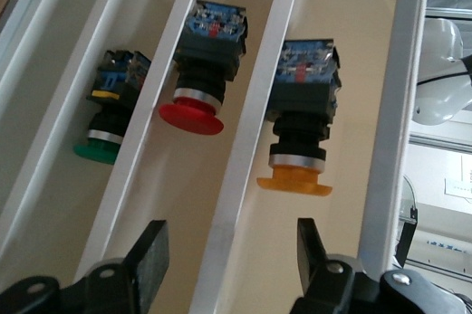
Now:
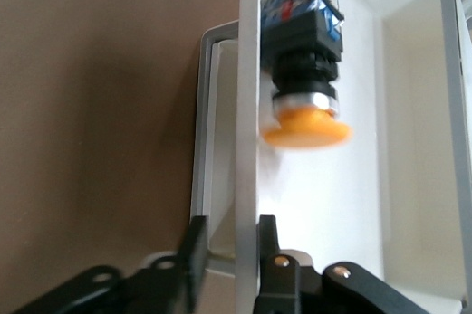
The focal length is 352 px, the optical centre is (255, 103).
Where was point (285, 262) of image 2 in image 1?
on the gripper
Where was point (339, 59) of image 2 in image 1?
moved
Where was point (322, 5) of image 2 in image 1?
moved
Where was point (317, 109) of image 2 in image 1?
moved
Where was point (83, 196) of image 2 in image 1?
out of view
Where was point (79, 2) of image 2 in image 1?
out of view
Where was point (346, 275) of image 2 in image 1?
on the gripper
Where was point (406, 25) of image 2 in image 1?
[337, 3]
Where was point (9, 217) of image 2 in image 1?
out of view
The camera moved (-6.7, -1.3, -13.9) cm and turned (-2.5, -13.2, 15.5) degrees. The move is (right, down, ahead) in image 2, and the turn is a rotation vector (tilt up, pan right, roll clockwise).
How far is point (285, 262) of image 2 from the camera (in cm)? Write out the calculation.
Same point in image 1: it moves with the camera, so can't triangulate
Estimated depth ≈ 11.6 cm
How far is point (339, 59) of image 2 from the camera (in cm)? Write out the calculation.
Same point in image 1: it moved, so can't triangulate
Estimated depth ≈ 18.6 cm
